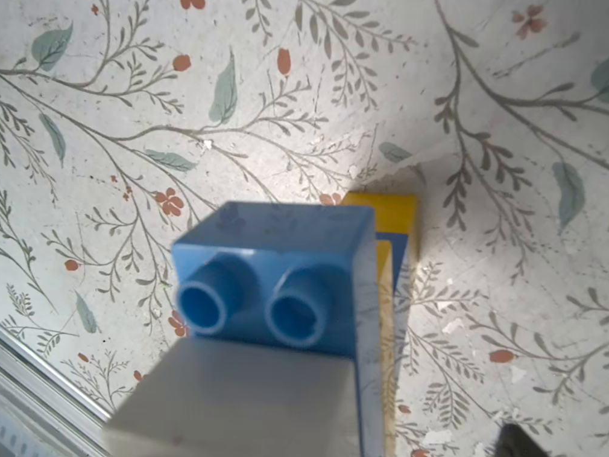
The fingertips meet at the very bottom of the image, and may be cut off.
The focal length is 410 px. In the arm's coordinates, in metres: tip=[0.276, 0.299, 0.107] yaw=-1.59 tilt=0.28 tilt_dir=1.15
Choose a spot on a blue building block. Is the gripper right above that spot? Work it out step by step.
Blue building block: pixel (276, 265)
Going straight down, the gripper lands at: (400, 255)
Offset right in the image ≈ -0.008 m
Offset up in the image ≈ 0.051 m, ignoring height (the point only appears below the landing spot because of the viewpoint)
Image right, in the arm's axes = (cos(yaw), sin(yaw)) = (cos(-1.59), sin(-1.59)) = (-0.019, -1.000)
Image up, in the arm's axes = (-sin(yaw), cos(yaw)) = (1.000, -0.019)
Move = offset right × image right + offset up × image up = -0.008 × (-0.019, -1.000) + 0.051 × (1.000, -0.019) = (0.051, 0.007) m
Goal = tip + move = (0.276, 0.299) + (0.051, 0.007) = (0.327, 0.306) m
Distance to move = √(0.051² + 0.007²) = 0.051 m
Lined up (within 0.02 m)? 0.051 ≥ 0.02, so no
